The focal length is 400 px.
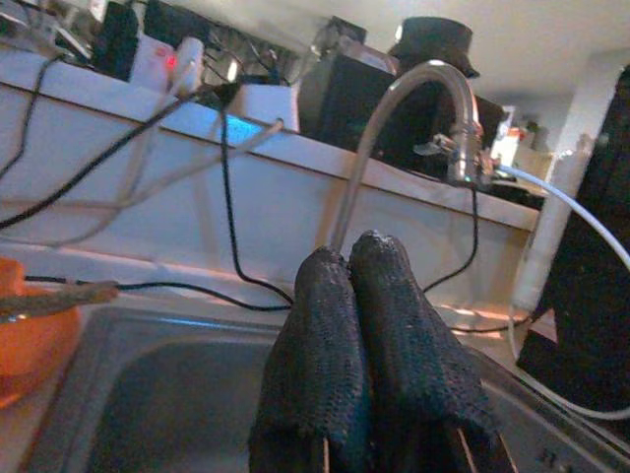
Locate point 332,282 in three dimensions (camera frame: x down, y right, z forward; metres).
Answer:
(0.009, 0.003, 0.077)

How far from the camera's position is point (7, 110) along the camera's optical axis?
15.65 inches

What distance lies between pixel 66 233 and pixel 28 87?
15.8 centimetres

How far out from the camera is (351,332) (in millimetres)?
66

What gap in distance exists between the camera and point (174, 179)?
0.480m

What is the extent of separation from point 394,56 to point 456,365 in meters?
0.752

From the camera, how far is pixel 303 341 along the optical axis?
63mm

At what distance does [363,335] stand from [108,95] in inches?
17.77

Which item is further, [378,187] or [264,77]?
[378,187]

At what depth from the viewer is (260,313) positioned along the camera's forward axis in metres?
0.531

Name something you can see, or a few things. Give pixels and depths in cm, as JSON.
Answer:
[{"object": "faucet", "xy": [463, 107], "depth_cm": 34.6}]

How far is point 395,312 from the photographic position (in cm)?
6.8

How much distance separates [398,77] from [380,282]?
646 millimetres

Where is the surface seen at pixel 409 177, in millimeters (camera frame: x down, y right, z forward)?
(-86, 132, 567)

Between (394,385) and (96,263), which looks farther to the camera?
(96,263)

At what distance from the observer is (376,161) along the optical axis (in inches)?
21.25

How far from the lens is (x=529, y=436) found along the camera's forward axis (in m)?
0.468
